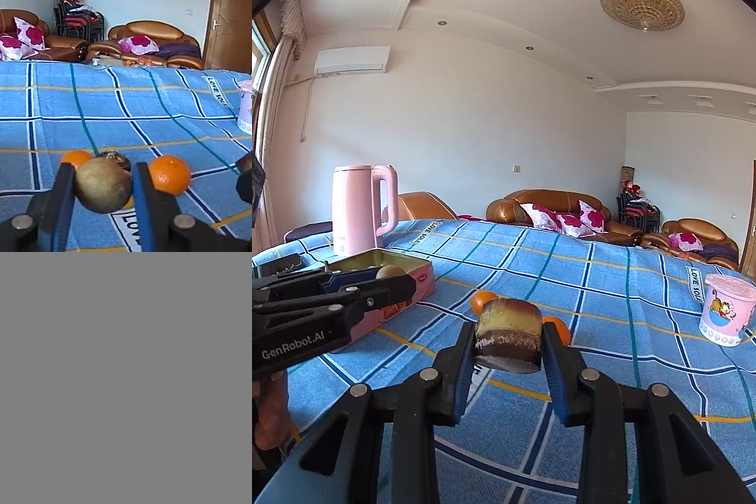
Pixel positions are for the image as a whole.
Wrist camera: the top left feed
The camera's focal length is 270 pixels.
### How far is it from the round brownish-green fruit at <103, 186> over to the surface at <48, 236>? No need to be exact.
Approximately 4 centimetres.

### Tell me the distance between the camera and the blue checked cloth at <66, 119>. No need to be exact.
Approximately 39 centimetres.

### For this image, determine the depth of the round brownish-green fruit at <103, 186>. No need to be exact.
Approximately 11 centimetres.

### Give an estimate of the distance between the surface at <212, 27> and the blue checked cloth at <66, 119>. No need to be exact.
Approximately 418 centimetres.

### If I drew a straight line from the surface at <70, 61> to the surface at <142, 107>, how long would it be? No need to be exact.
Approximately 284 centimetres.

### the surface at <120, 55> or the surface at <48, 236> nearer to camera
The surface at <48, 236>.

